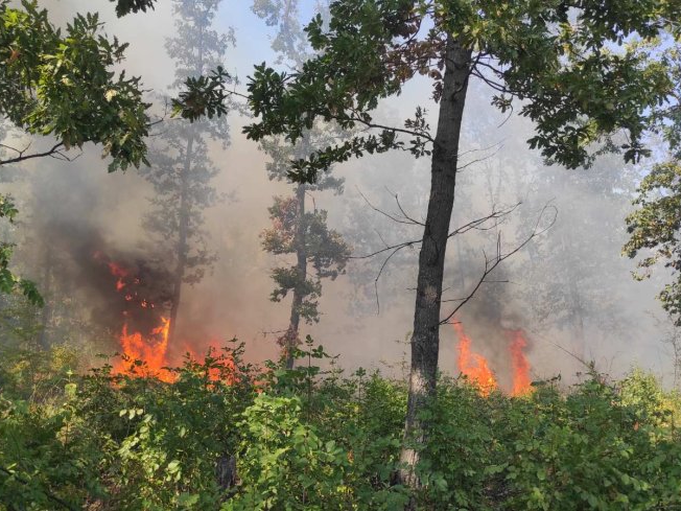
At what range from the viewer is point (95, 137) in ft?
19.9

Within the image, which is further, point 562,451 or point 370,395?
point 370,395

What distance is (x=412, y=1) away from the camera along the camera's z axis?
6963 millimetres

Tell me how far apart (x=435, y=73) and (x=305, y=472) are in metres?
6.79

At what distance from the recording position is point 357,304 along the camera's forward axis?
47.6 meters

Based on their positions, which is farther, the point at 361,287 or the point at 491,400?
the point at 361,287

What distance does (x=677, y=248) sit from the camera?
14.7m

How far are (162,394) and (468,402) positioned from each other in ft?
18.8

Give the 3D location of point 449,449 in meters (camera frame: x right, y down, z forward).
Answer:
(1.36, 2.43, 6.05)

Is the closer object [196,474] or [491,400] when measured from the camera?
[196,474]

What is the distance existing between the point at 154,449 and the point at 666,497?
16.8 ft

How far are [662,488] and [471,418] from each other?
12.9 ft

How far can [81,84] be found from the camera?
5816 mm

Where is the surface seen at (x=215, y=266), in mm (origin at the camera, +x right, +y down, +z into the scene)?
(-11329, 1044, 43125)

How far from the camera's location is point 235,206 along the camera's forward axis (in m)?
46.9

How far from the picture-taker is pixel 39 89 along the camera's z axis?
18.8ft

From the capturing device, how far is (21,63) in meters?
5.95

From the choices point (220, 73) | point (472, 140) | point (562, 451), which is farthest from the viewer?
point (472, 140)

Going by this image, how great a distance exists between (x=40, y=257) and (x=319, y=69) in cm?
3479

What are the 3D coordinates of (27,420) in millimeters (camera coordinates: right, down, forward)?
(-3633, 1916, 5449)

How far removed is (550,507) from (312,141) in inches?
1151

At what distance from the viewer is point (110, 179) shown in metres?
34.8

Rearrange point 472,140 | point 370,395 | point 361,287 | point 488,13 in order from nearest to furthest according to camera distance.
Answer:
point 488,13 → point 370,395 → point 361,287 → point 472,140
